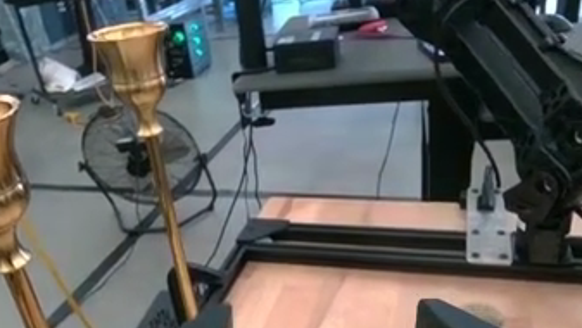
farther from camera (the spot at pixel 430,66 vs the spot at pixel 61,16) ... The spot at pixel 61,16.
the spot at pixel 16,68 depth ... 492cm.
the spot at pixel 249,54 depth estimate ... 106cm.
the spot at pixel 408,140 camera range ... 315cm.
